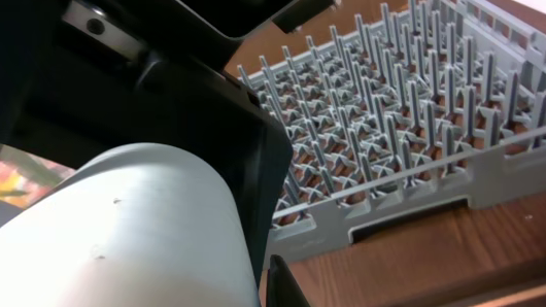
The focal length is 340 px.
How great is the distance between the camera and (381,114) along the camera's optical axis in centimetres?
57.0

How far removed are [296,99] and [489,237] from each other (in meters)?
0.423

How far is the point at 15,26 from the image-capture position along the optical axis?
0.262 feet

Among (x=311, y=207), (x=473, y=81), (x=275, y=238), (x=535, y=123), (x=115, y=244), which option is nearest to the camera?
(x=115, y=244)

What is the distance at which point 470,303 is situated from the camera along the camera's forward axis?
364mm

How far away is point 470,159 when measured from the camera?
14.81 inches

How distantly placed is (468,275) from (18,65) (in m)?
0.447

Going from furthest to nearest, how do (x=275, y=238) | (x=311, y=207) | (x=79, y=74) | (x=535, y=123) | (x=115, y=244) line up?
(x=535, y=123) → (x=275, y=238) → (x=311, y=207) → (x=79, y=74) → (x=115, y=244)

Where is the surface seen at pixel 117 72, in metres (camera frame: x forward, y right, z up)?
(0.119, -0.057, 0.030)

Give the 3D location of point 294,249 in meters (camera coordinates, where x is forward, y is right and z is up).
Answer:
(0.454, 0.028, -0.131)

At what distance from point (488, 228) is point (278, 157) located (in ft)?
1.261

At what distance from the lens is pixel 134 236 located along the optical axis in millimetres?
67

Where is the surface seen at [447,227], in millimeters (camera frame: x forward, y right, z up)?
(433, 220, -93)

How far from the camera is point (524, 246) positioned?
0.386 meters

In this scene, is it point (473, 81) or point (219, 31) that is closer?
point (219, 31)

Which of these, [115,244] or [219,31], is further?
[219,31]

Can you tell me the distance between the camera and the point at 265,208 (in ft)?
0.416

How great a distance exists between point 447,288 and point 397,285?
0.053 metres

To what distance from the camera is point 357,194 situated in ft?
1.398

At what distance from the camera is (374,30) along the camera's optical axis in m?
0.741

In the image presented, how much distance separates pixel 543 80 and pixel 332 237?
35.2cm

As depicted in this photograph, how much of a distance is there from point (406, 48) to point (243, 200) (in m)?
0.635

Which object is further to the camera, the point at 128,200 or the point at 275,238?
the point at 275,238
